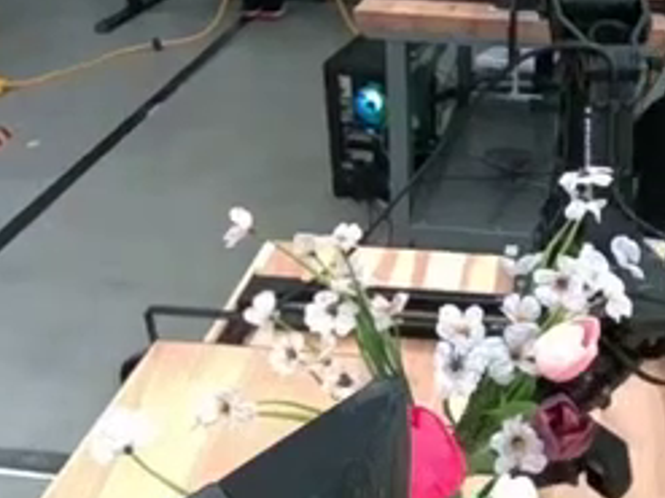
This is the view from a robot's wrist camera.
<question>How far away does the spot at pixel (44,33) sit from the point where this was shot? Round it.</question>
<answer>4.70 metres, roughly.</answer>
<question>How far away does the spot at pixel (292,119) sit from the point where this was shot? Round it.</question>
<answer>3.67 metres, roughly.</answer>
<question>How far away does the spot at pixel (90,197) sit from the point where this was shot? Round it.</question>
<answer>3.18 metres, roughly.</answer>
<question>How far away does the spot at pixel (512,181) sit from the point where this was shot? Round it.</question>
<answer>2.75 metres, roughly.</answer>
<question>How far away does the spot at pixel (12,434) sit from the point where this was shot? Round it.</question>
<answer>2.19 metres, roughly.</answer>
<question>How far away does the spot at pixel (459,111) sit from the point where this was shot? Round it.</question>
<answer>3.24 metres, roughly.</answer>
